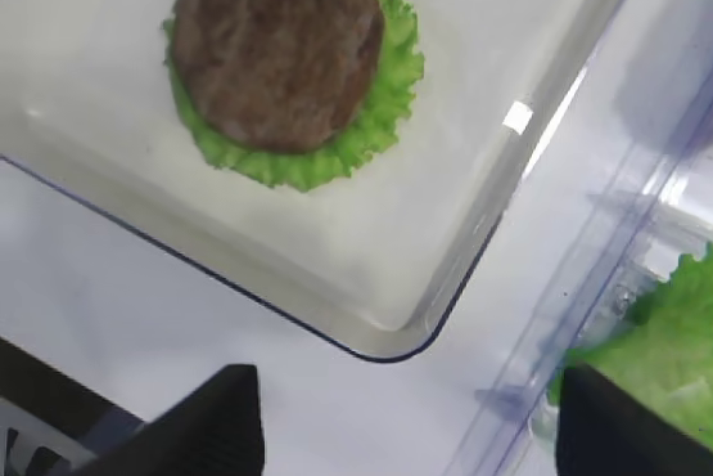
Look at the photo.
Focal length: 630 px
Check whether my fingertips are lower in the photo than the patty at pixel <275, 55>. yes
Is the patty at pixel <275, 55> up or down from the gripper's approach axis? up
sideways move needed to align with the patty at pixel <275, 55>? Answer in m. 0.056m to the left
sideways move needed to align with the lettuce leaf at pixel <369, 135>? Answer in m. 0.018m to the left
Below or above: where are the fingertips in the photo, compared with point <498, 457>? above
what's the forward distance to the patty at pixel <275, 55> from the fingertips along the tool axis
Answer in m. ~0.171m
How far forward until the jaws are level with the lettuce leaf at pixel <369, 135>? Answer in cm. ~17.5cm
